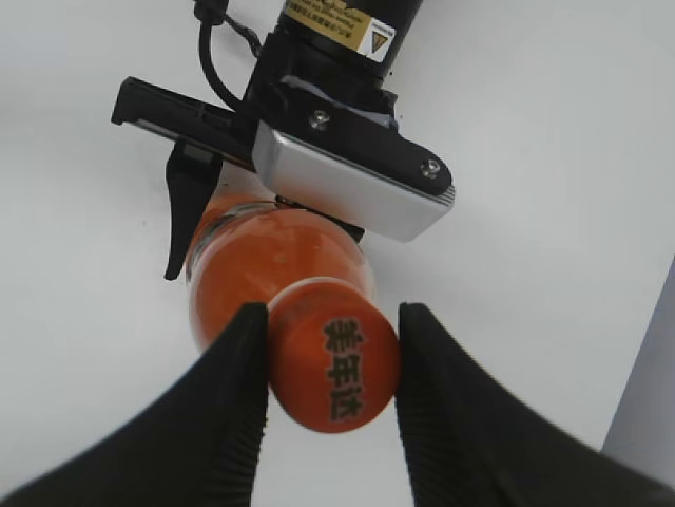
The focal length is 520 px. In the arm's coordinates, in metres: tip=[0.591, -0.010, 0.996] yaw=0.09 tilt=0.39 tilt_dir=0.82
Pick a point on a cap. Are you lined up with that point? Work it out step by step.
Cap: at (331, 364)
Spot straight below the gripper: (335, 343)
Gap right in the picture: about -0.007 m
Gap up in the picture: about 0.004 m
Picture right, in the arm's axes = (cos(yaw), sin(yaw)) = (cos(0.09), sin(0.09)) = (0.996, 0.090)
Picture up, in the arm's axes = (-sin(yaw), cos(yaw)) = (-0.090, 0.996)
Move = gap right * picture right + gap up * picture up = -0.007 * (0.996, 0.090) + 0.004 * (-0.090, 0.996) = (-0.007, 0.003) m
New position = tip + move = (0.591, -0.010) + (-0.007, 0.003) = (0.584, -0.007) m
Length of the move = sqrt((-0.007)^2 + 0.003^2) = 0.008 m
Lined up (within 0.02 m)? 0.008 < 0.02, so yes
